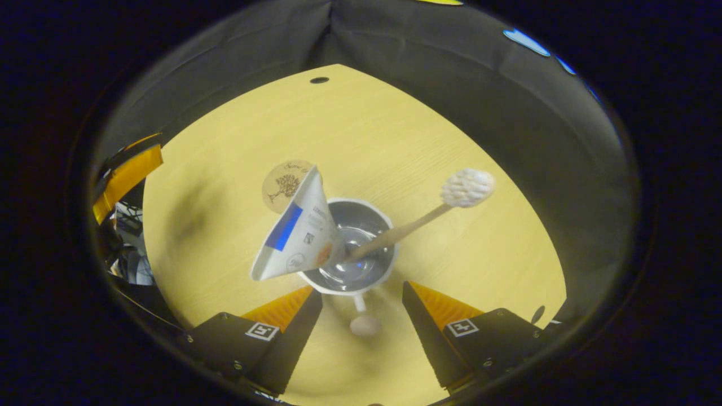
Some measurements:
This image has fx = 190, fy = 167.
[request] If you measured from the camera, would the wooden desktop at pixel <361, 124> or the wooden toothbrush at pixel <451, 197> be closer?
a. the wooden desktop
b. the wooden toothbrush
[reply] b.
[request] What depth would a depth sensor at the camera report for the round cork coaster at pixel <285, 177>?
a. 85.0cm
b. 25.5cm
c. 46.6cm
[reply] b.
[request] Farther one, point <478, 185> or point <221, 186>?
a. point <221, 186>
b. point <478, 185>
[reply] a.
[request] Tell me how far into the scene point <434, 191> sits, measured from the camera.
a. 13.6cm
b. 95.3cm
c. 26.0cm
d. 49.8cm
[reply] c.
